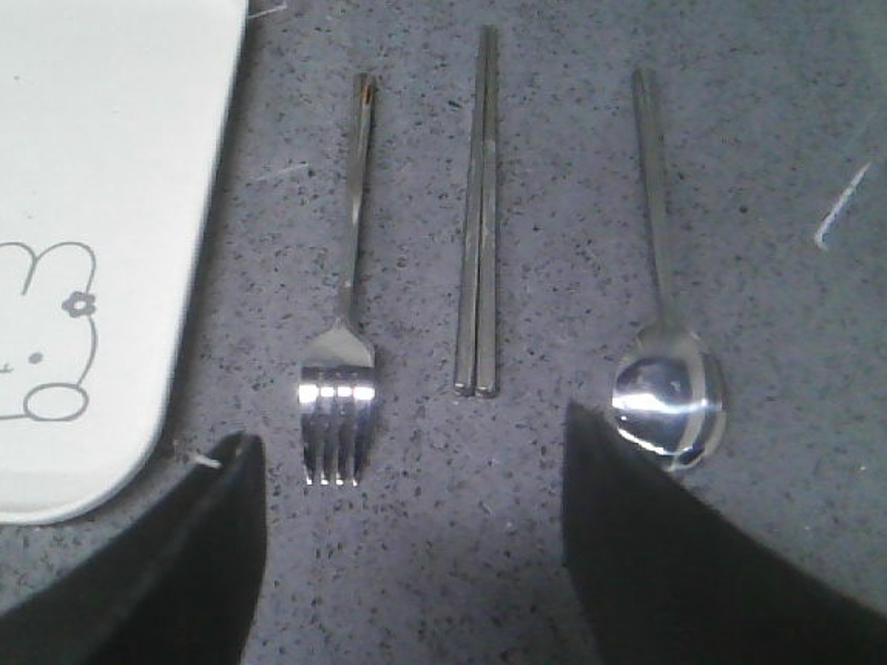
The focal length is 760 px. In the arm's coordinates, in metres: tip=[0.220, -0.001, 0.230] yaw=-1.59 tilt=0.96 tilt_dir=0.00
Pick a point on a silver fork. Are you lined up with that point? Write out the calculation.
Silver fork: pixel (338, 395)
Spot straight below the gripper: (439, 633)
Offset right in the picture ~ -0.031 m
Offset up in the picture ~ 0.072 m
Picture right, in the arm's axes = (cos(yaw), sin(yaw)) = (cos(-1.59), sin(-1.59)) = (-0.019, -1.000)
Picture up, in the arm's axes = (-sin(yaw), cos(yaw)) = (1.000, -0.019)
Move = offset right * picture right + offset up * picture up = -0.031 * (-0.019, -1.000) + 0.072 * (1.000, -0.019) = (0.073, 0.030) m
Goal = tip + move = (0.220, -0.001) + (0.073, 0.030) = (0.293, 0.029) m
Distance to move = sqrt(0.073**2 + 0.030**2) = 0.079 m
Lined up (within 0.02 m)? 0.079 >= 0.02, so no
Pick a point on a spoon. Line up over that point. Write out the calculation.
Spoon: pixel (667, 395)
Spot straight below the gripper: (439, 633)
Offset right in the picture ~ 0.079 m
Offset up in the picture ~ 0.072 m
Picture right, in the arm's axes = (cos(yaw), sin(yaw)) = (cos(-1.59), sin(-1.59)) = (-0.019, -1.000)
Picture up, in the arm's axes = (-sin(yaw), cos(yaw)) = (1.000, -0.019)
Move = offset right * picture right + offset up * picture up = 0.079 * (-0.019, -1.000) + 0.072 * (1.000, -0.019) = (0.070, -0.080) m
Goal = tip + move = (0.220, -0.001) + (0.070, -0.080) = (0.290, -0.081) m
Distance to move = sqrt(0.070**2 + (-0.080)**2) = 0.106 m
Lined up before moving (within 0.02 m)? 0.106 >= 0.02, so no
